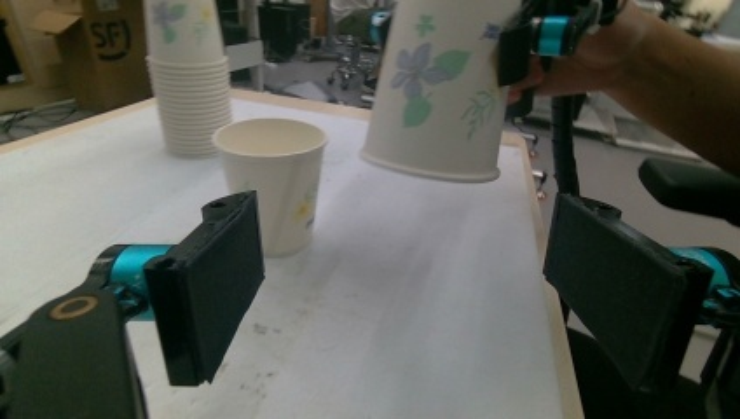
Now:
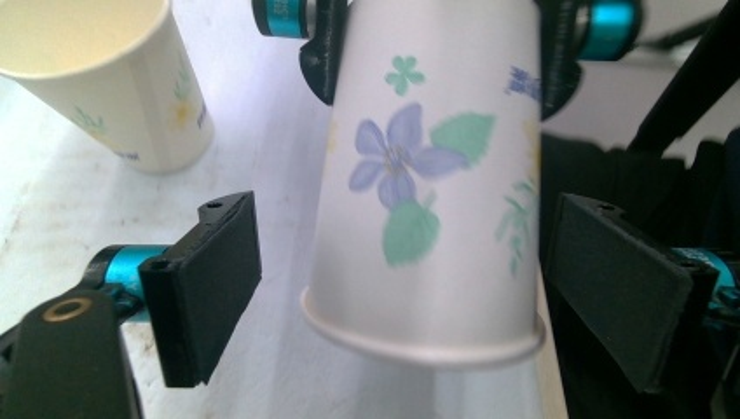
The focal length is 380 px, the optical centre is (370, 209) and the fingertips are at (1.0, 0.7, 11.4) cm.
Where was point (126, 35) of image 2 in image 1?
[299, 147]
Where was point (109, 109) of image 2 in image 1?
[263, 188]
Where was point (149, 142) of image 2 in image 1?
[273, 218]
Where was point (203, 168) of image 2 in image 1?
[295, 260]
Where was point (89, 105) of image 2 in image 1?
[255, 182]
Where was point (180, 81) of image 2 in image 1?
[311, 189]
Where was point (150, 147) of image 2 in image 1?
[272, 222]
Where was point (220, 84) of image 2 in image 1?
[326, 216]
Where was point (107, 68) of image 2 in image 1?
[280, 159]
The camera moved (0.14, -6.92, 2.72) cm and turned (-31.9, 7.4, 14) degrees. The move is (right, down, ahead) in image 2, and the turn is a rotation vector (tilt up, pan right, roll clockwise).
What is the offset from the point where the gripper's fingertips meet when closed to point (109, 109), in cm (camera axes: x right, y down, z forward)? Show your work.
Same point in image 1: (263, 188)
Lens distortion: small
With the camera's turn undone = (263, 188) rotated by (31.9, -7.4, -14) degrees = (146, -19)
Disparity in y = -19 − 109 = -128 px
Pixels from centre = -19 − 209 = -228 px
Depth = (focal length × move down − pixels from centre × move ahead) ÷ disparity = (380 × (-6.92) − (-228) × 2.72) ÷ (-128) = (-2629.6 − (-620.16)) ÷ (-128) = -2009.44 ÷ (-128) = 15.7 cm
Right of the camera = (x − centre x) × depth ÷ focal length = (109 − 370) × 15.7 ÷ 380 = -10.8 cm
Down from the camera = (y − centre y) × depth ÷ focal length = (109 − 209) × 15.7 ÷ 380 = -4.1 cm
Offset = (right, down, depth) − fingertips = (-10.8, -4.1, 15.7) − (1.0, 0.7, 11.4) = (-11.8, -4.8, 4.3) cm
Is that point where the fingertips would close? no
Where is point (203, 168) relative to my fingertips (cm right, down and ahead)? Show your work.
Same point in image 1: (295, 260)
Lens distortion: small
With the camera's turn undone = (295, 260) rotated by (31.9, -7.4, -14) degrees = (222, 64)
Disparity in y = 64 − 168 = -104 px
Pixels from centre = 64 − 209 = -145 px
Depth = (focal length × move down − pixels from centre × move ahead) ÷ disparity = (380 × (-6.92) − (-145) × 2.72) ÷ (-104) = (-2629.6 − (-394.4)) ÷ (-104) = -2235.2 ÷ (-104) = 21.5 cm
Right of the camera = (x − centre x) × depth ÷ focal length = (203 − 370) × 21.5 ÷ 380 = -9.4 cm
Down from the camera = (y − centre y) × depth ÷ focal length = (168 − 209) × 21.5 ÷ 380 = -2.3 cm
Offset = (right, down, depth) − fingertips = (-9.4, -2.3, 21.5) − (1.0, 0.7, 11.4) = (-10.4, -3.0, 10.1) cm
Is that point where the fingertips would close? no
